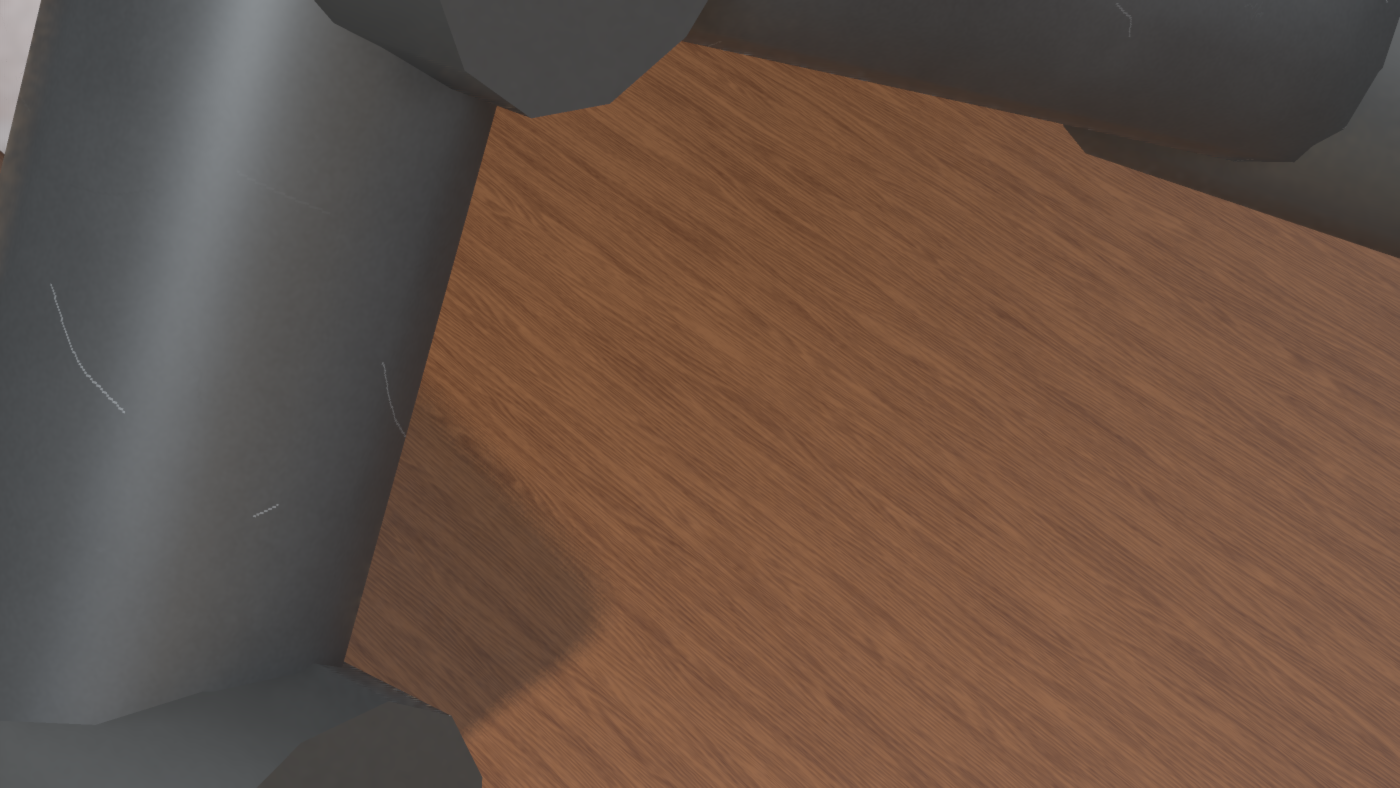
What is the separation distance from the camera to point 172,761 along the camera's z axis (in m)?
0.313

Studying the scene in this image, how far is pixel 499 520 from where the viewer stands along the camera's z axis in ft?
6.443

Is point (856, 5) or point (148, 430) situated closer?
point (148, 430)

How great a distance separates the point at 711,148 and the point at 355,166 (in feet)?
6.615

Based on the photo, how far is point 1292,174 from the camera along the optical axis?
47.0 centimetres

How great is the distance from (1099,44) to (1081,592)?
4.953 feet

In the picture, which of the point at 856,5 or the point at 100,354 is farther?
the point at 856,5

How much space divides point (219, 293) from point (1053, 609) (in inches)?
63.07

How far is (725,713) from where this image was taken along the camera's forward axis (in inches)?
71.14

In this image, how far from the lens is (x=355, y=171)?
1.012 ft

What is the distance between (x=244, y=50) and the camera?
30.1 cm

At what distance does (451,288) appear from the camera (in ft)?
7.150

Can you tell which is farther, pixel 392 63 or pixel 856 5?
pixel 856 5

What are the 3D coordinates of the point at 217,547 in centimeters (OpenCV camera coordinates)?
(-6.0, 1.9, 31.6)

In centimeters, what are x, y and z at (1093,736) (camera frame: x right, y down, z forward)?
(27.3, 23.8, 177.6)

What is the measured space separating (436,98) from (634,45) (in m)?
0.027

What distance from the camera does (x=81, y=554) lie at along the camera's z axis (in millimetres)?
314

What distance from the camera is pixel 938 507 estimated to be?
1953 mm

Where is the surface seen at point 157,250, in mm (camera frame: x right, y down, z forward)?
(-65, -17, 306)

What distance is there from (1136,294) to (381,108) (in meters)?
1.870

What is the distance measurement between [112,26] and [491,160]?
2.020m
